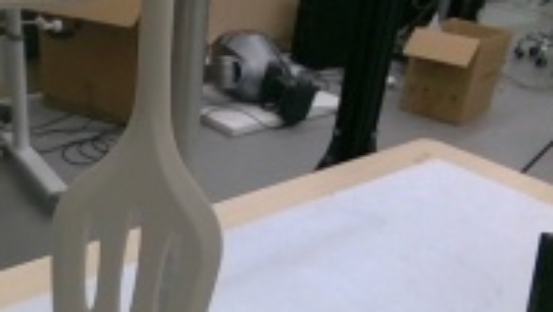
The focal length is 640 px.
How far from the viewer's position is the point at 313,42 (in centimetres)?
354.5

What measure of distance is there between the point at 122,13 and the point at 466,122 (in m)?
1.662

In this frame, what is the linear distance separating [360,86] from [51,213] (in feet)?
3.061

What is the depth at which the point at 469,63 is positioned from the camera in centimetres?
288.9

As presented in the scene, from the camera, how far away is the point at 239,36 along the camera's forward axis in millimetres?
2817

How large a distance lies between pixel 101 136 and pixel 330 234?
1.907 m

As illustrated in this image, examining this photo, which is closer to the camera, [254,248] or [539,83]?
[254,248]

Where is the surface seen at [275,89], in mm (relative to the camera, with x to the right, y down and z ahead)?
(-16, -271, 2746)

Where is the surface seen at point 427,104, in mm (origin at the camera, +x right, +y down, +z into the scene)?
(674, -224, 3083)

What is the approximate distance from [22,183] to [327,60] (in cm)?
208.7

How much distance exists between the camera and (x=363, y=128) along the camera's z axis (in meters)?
1.719

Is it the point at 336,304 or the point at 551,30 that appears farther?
the point at 551,30

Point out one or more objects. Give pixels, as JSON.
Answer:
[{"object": "cream slotted spatula", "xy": [136, 242]}]

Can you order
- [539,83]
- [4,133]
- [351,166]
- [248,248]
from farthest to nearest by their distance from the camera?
[539,83] → [4,133] → [351,166] → [248,248]

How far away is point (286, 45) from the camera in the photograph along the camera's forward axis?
371.5cm

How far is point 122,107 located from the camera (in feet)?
8.193

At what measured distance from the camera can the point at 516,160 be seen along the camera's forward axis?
8.957 ft

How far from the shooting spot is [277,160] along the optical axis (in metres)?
2.387
